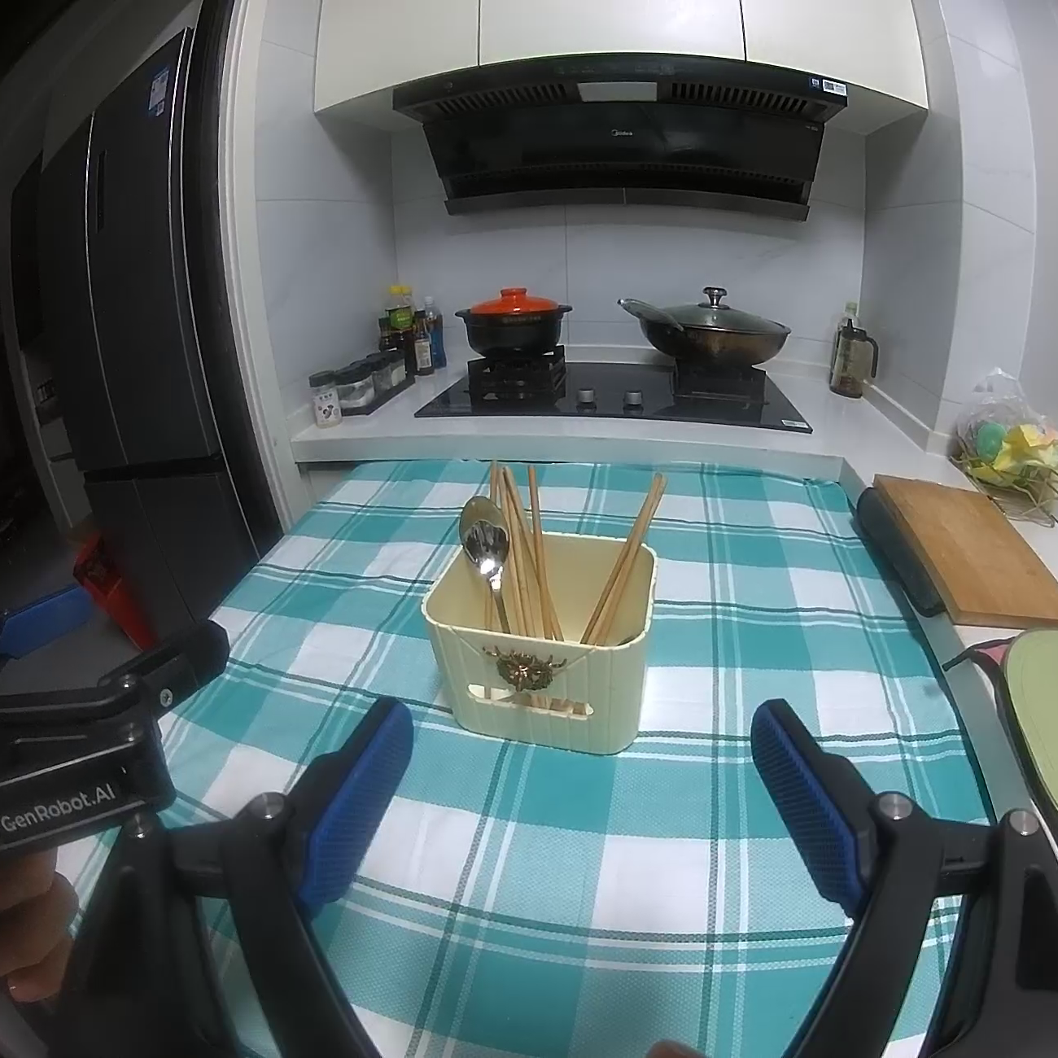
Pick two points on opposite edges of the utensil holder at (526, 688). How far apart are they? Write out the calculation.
Actual span ≈ 14.8 cm
Edges: (427, 626), (646, 650)
Apparent span = √((646 - 427)² + (650 - 626)²) = 220 px
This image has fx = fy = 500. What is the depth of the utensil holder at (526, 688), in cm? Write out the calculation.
Depth = focal length × actual span / apparent span = 500 × 14.8 / 220 = 33.6 cm
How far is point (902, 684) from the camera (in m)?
0.410
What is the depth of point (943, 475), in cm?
68.5
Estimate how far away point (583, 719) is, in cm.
35.5
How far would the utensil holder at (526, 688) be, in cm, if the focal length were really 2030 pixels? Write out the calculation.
Depth = focal length × actual span / apparent span = 2030 × 14.8 / 220 = 136.6 cm
